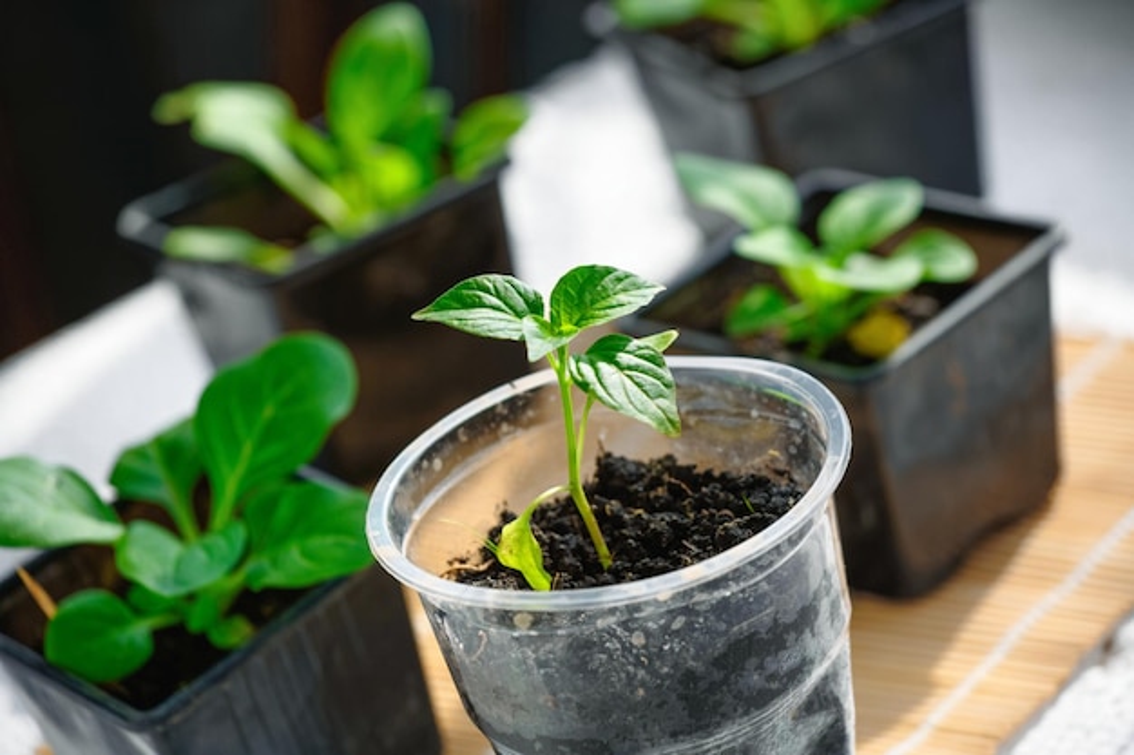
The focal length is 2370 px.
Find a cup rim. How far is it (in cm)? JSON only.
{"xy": [631, 589], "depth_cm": 36.8}
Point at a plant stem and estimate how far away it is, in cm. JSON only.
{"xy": [576, 458], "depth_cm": 39.5}
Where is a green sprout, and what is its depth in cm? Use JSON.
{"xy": [587, 370], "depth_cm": 37.9}
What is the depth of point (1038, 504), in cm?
53.3
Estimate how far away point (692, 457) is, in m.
0.433
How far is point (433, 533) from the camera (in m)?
0.415
